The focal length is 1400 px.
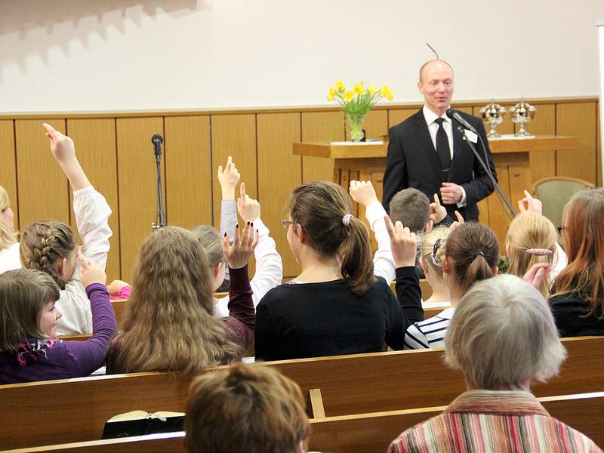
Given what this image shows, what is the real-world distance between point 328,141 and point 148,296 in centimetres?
826

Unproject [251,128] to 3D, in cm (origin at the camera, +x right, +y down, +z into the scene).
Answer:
(-44, -86, 1229)

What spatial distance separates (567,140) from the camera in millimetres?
10208

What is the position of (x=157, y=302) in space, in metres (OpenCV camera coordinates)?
(-0.43, 0.23, 4.15)

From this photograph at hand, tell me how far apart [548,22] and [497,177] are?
359cm

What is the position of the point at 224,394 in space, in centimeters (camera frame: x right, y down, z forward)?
(-12, 26, 217)

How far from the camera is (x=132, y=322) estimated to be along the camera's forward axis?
426cm

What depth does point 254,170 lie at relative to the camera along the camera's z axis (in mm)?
12394

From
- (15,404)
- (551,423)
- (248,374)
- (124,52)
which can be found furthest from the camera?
(124,52)

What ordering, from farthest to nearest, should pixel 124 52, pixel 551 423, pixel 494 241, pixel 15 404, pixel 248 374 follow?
pixel 124 52 > pixel 494 241 > pixel 15 404 > pixel 551 423 > pixel 248 374

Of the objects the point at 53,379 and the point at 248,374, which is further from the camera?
the point at 53,379

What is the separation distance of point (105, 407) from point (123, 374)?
136 mm

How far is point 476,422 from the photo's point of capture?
2.72 metres

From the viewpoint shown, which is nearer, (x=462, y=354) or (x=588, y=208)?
(x=462, y=354)

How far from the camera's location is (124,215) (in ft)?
39.7

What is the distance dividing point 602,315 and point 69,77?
26.1 feet

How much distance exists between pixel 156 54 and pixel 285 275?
91.0 inches

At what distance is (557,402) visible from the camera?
361cm

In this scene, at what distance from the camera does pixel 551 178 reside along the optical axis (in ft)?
38.9

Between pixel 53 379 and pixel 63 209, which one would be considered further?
pixel 63 209

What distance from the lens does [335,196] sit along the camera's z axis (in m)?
4.41

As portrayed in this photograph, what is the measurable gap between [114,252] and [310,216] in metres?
7.92

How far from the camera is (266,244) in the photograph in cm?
553
